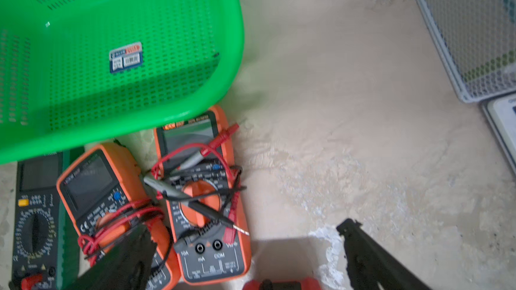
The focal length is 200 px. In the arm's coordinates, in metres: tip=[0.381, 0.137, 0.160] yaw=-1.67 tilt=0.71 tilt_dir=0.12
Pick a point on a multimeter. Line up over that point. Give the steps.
Multimeter: pixel (213, 261)
Spot straight below the gripper: (270, 199)
Offset right in the image ≈ -0.057 m
Offset up in the image ≈ -0.056 m
Image right, in the arm's axes = (cos(yaw), sin(yaw)) = (cos(-1.67), sin(-1.67)) = (-0.099, -0.995)
Image up, in the arm's axes = (-sin(yaw), cos(yaw)) = (0.995, -0.099)
Move = offset right × image right + offset up × image up = -0.057 × (-0.099, -0.995) + (-0.056) × (0.995, -0.099) = (-0.050, 0.062) m
New position = tip + move = (0.381, 0.137) + (-0.050, 0.062) = (0.331, 0.199) m
Length of the move = √((-0.050)² + 0.062²) = 0.080 m
Already lined up (within 0.02 m)? 0.080 ≥ 0.02, so no
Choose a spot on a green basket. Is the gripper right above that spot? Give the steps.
Green basket: pixel (59, 6)
Spot straight below the gripper: (270, 199)
Offset right in the image ≈ -0.330 m
Offset up in the image ≈ 0.268 m
Image right, in the arm's axes = (cos(yaw), sin(yaw)) = (cos(-1.67), sin(-1.67)) = (-0.099, -0.995)
Image up, in the arm's axes = (-sin(yaw), cos(yaw)) = (0.995, -0.099)
Move = offset right × image right + offset up × image up = -0.330 × (-0.099, -0.995) + 0.268 × (0.995, -0.099) = (0.299, 0.302) m
New position = tip + move = (0.381, 0.137) + (0.299, 0.302) = (0.680, 0.439) m
Length of the move = √(0.299² + 0.302²) = 0.425 m
Lined up (within 0.02 m)? 0.425 ≥ 0.02, so no
